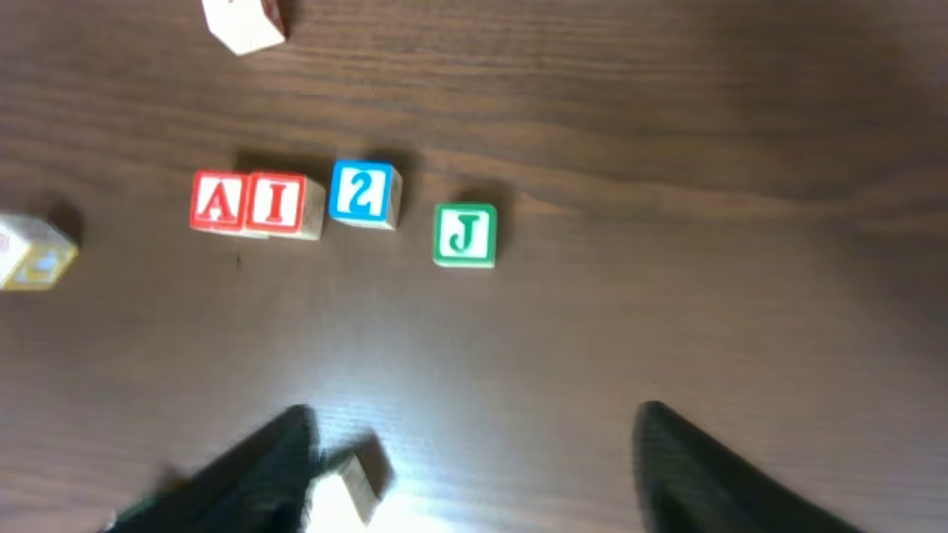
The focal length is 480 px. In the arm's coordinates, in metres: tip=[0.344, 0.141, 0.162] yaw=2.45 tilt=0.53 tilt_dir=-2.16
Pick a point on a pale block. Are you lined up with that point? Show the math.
Pale block: pixel (245, 22)
Going straight down, the gripper lands at: (489, 359)
Offset right in the image ≈ -0.129 m
Offset up in the image ≈ 0.178 m
Image right, in the arm's axes = (cos(yaw), sin(yaw)) = (cos(2.45), sin(2.45)) = (-0.770, 0.638)
Image up, in the arm's axes = (-sin(yaw), cos(yaw)) = (-0.638, -0.770)
Move = offset right × image right + offset up × image up = -0.129 × (-0.770, 0.638) + 0.178 × (-0.638, -0.770) = (-0.014, -0.219) m
Target = tip + move = (0.344, 0.141) + (-0.014, -0.219) = (0.330, -0.078) m
Distance to move = √((-0.014)² + (-0.219)²) = 0.219 m
Lined up (within 0.02 m)? 0.219 ≥ 0.02, so no
